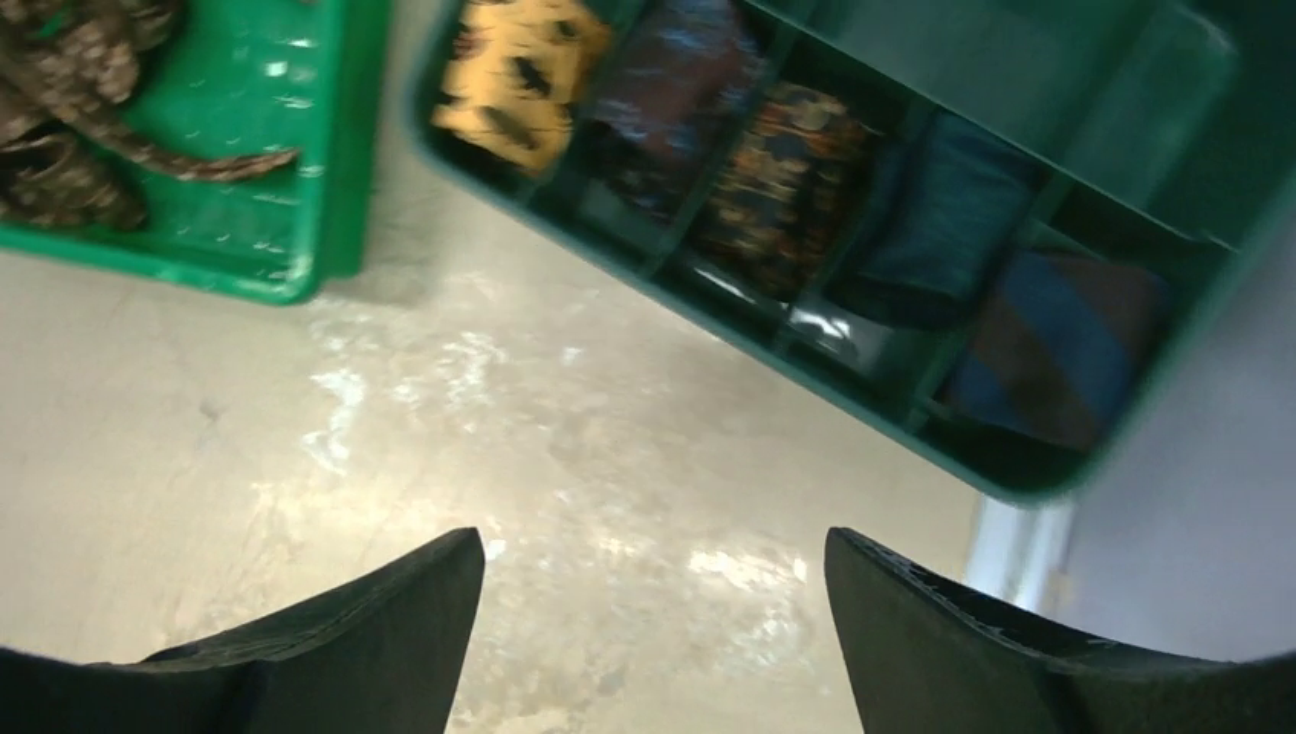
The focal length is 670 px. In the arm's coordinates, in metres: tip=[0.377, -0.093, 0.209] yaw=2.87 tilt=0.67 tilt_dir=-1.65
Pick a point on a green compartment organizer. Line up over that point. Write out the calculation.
Green compartment organizer: pixel (1131, 87)
Going straight down, the gripper lands at: (708, 413)
Gap right in the image ≈ 0.191 m
Gap up in the image ≈ 0.153 m
Image right, in the arm's axes = (cos(yaw), sin(yaw)) = (cos(2.87), sin(2.87)) = (-0.963, 0.268)
Image up, in the arm's axes = (-sin(yaw), cos(yaw)) = (-0.268, -0.963)
Move = gap right * image right + gap up * image up = 0.191 * (-0.963, 0.268) + 0.153 * (-0.268, -0.963) = (-0.225, -0.096) m
Target = tip + move = (0.377, -0.093) + (-0.225, -0.096) = (0.152, -0.189) m
Distance to move = sqrt((-0.225)^2 + (-0.096)^2) = 0.245 m
Lined up before the move (within 0.02 m)? 0.245 >= 0.02, so no
